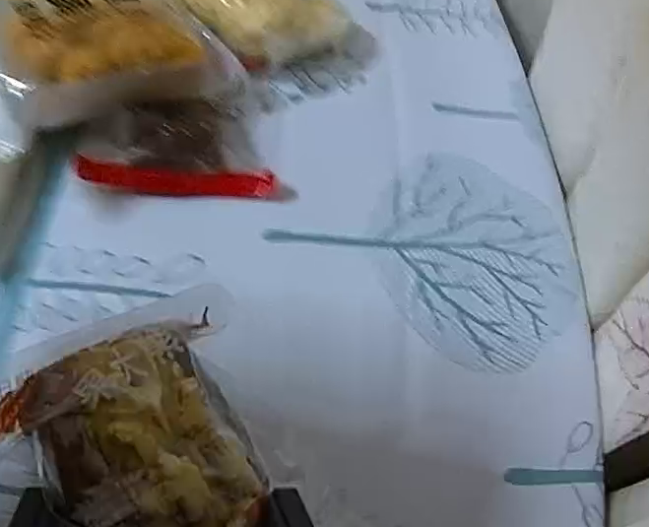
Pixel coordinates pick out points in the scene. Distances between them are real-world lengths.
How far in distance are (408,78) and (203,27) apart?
4.01 inches

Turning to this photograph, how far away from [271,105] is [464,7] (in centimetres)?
15.2

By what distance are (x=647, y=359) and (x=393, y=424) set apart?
0.09 m

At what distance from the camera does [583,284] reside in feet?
0.78

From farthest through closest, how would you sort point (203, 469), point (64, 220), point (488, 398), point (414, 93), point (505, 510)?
point (414, 93) → point (64, 220) → point (488, 398) → point (505, 510) → point (203, 469)

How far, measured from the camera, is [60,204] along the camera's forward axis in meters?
0.23

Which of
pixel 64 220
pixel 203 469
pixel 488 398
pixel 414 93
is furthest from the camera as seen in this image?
pixel 414 93

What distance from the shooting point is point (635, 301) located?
0.639 ft

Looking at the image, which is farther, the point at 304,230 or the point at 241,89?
the point at 241,89

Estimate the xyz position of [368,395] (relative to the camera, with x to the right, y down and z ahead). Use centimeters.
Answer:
(1.6, 4.4, 20.4)

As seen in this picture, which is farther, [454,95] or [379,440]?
[454,95]

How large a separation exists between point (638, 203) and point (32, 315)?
22.6cm

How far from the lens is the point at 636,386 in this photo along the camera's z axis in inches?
7.34

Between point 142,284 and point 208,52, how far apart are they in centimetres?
10.7

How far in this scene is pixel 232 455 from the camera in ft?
0.37

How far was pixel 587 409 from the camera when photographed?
209mm

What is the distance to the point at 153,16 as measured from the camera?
0.783 ft

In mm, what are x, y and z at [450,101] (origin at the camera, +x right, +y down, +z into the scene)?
(65, -79, 286)

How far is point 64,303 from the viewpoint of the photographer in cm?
20.9

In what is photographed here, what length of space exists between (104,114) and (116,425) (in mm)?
168

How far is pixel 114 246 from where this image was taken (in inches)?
8.85

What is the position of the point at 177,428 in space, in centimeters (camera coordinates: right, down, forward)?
(-2.7, 3.1, 10.9)
